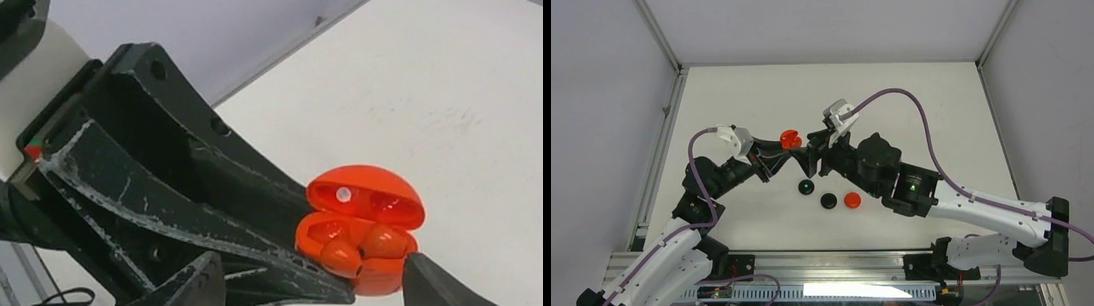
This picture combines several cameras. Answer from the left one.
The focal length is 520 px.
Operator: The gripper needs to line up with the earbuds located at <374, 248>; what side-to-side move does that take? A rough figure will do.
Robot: 2 cm to the right, more or less.
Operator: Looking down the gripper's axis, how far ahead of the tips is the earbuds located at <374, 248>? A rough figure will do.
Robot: 3 cm forward.
